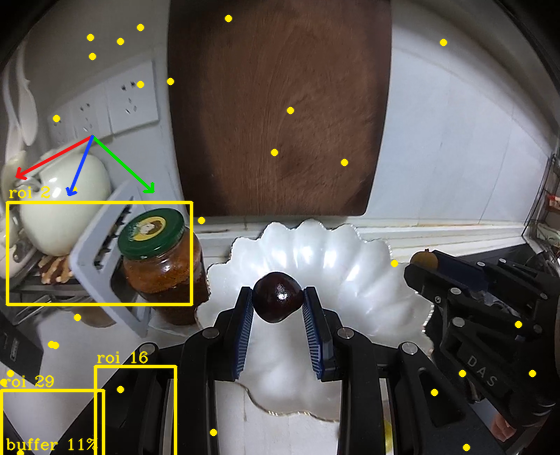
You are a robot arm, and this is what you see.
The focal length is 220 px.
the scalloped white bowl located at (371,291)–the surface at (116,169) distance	44.5 centimeters.
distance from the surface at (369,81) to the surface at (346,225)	22.0 centimeters.
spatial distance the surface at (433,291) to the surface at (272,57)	26.1 centimeters.
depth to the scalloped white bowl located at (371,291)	29.7 centimeters.
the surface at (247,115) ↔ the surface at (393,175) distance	24.5 centimeters.
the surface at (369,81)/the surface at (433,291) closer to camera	The surface at (433,291).
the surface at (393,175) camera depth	30.5 centimeters.
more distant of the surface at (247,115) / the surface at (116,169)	The surface at (116,169).
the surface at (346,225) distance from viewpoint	33.1 centimeters.
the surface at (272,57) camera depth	17.3 centimeters.
